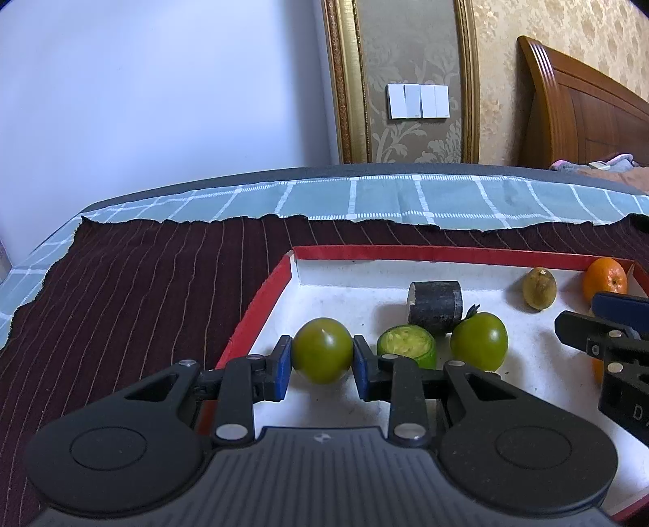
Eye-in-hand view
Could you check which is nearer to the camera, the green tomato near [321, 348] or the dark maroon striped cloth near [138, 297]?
the green tomato
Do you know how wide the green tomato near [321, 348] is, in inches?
about 1.2 inches
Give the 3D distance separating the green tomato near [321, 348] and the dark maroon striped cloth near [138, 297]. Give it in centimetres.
about 21.1 centimetres
